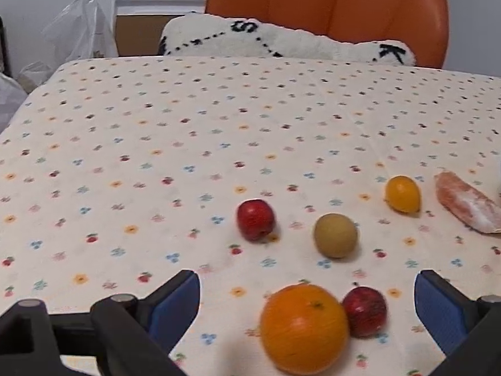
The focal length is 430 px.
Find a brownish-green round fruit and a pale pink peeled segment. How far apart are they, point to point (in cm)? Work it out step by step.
Brownish-green round fruit: pixel (335, 235), depth: about 24.2 cm
Pale pink peeled segment: pixel (473, 203), depth: about 28.9 cm
Gap in the image plane: about 10.4 cm
Depth gap = 28.9 - 24.2 = 4.7 cm
Straight-line distance = sqrt(gap in the image plane^2 + depth gap^2) = sqrt(10.4^2 + 4.7^2) = 11.4 cm
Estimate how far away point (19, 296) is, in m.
0.186
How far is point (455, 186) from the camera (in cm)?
30.1
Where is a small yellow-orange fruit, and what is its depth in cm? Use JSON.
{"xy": [403, 194], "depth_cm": 29.0}
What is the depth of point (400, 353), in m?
0.202
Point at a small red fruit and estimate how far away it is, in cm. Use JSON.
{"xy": [365, 310], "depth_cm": 20.2}
